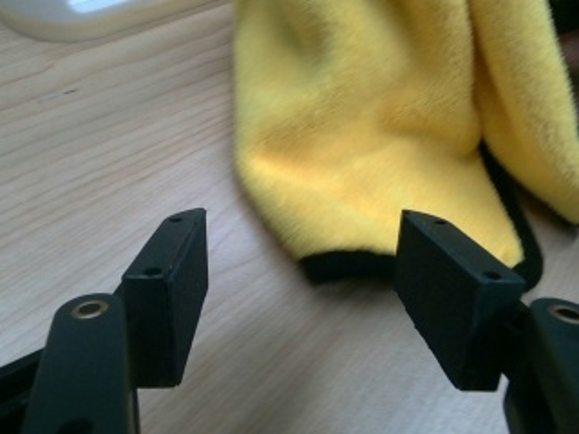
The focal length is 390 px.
From where the picture was taken, the yellow cloth at (370, 116) is about 17 centimetres away.
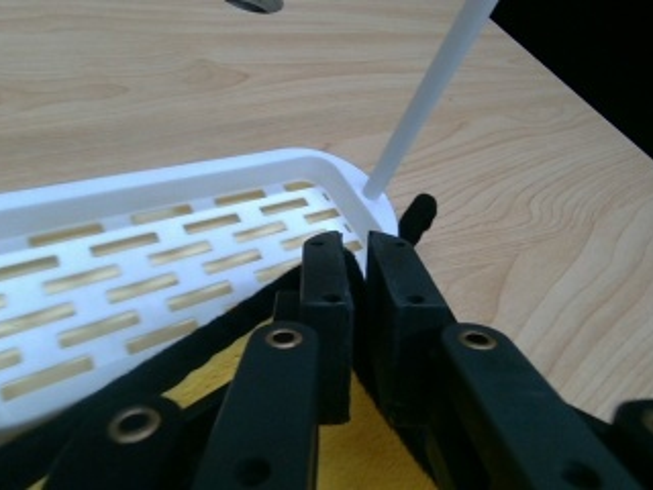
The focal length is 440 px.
From where the picture was taken, point (49, 299) is about 13 centimetres away.
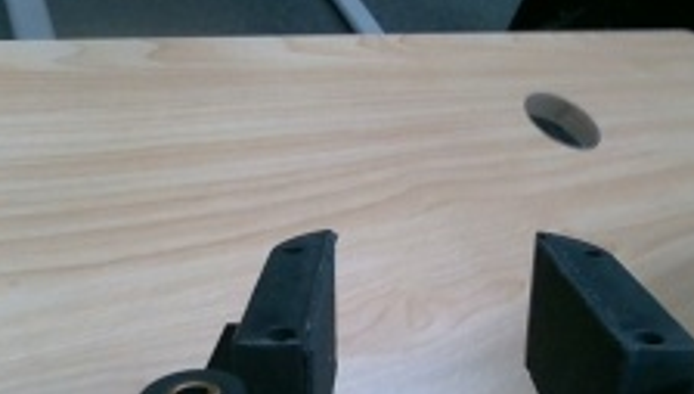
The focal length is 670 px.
From where the picture was taken, point (66, 262) is about 23 centimetres away.
